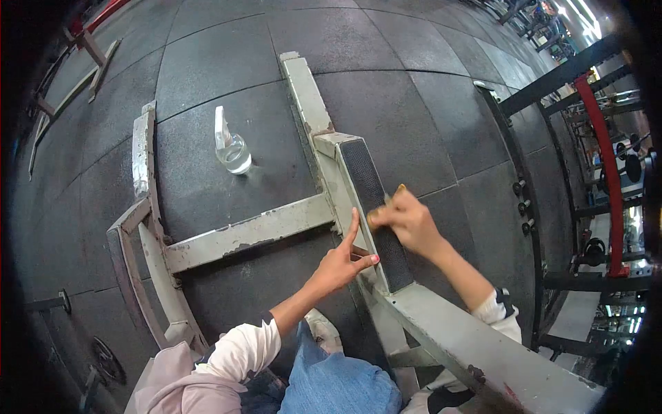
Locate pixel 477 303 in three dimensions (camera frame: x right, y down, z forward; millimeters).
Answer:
(255, 172, 286)

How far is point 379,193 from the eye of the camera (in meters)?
0.382

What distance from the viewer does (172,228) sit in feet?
1.528

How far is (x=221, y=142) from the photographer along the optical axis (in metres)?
0.352

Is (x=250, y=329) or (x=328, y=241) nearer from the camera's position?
(x=250, y=329)

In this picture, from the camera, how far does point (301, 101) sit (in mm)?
544

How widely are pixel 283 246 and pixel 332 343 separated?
29.5 centimetres

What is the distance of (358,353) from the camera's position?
0.533 meters

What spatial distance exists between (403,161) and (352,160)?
31.6 cm

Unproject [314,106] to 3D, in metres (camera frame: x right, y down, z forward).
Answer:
(-0.055, -0.280, 0.547)

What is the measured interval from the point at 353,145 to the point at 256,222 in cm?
28.9

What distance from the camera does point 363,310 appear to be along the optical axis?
541 mm

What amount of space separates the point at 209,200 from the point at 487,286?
669 millimetres

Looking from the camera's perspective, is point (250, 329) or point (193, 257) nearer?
point (250, 329)

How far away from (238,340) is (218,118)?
38.6 cm

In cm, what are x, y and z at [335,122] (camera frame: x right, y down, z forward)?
(0.3, -24.9, 59.9)

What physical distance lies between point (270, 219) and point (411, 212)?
1.072ft

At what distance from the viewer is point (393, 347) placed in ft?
1.653

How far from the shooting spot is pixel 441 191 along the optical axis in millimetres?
659

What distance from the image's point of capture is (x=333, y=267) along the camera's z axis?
13.32 inches
